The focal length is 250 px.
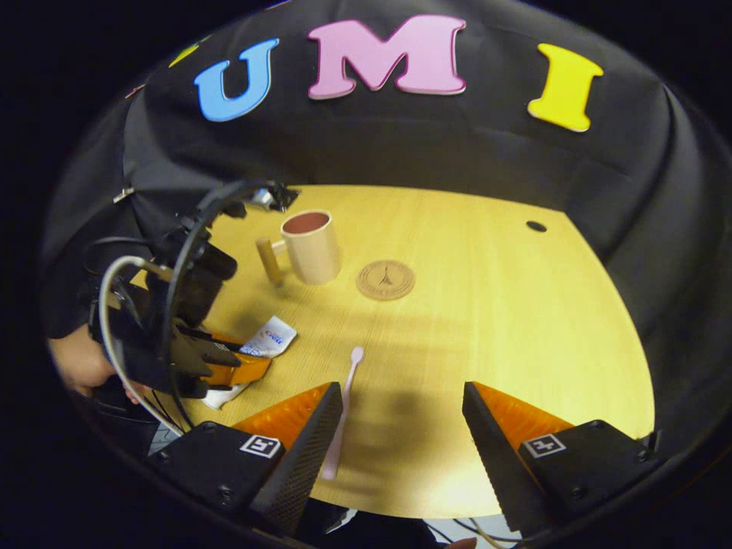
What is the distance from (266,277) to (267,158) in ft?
1.572

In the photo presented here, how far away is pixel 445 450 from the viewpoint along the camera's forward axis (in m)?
0.165

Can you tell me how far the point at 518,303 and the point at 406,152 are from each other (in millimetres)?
473

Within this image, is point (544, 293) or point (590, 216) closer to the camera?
point (544, 293)

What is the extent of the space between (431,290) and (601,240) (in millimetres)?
655

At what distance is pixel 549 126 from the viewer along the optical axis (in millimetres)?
342

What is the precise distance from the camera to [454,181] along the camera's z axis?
1.842ft

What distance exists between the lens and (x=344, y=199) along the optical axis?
1.951 ft

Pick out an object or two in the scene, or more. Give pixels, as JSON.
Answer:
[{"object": "toothbrush", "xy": [344, 412]}]

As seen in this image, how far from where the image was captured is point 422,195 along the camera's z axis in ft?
1.935

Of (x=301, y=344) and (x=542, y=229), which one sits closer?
(x=301, y=344)

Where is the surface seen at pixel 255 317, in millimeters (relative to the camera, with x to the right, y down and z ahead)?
(-163, 70, 328)

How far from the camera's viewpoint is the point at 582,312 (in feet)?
0.841

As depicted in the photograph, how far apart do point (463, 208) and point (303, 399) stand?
54.8 centimetres

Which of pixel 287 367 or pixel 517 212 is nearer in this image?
pixel 287 367

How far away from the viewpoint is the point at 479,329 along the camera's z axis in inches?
10.74

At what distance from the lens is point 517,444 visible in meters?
0.058

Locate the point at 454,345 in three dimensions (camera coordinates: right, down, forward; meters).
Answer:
(0.101, 0.095, 0.260)
